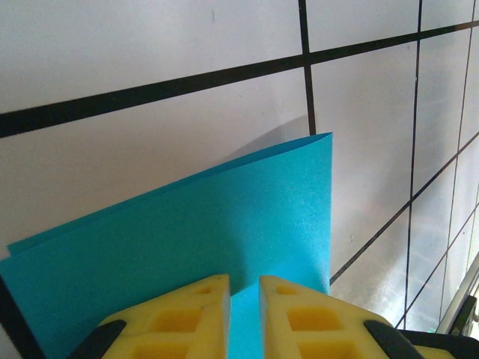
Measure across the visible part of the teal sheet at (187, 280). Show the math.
Real size: about 10.1 cm
Opposite edges: (36, 338), (329, 227)
Size in pixels = sqrt((329 - 36)^2 + (338 - 227)^2) = 313 px
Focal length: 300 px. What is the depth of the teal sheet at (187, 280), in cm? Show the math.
Depth = focal length * real size / size in pixels = 300 * 10.1 / 313 = 9.7 cm
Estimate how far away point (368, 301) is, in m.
0.177
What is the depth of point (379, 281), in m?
0.183
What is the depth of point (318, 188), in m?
0.112
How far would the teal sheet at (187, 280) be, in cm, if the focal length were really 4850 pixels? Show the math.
Depth = focal length * real size / size in pixels = 4850 * 10.1 / 313 = 156.5 cm
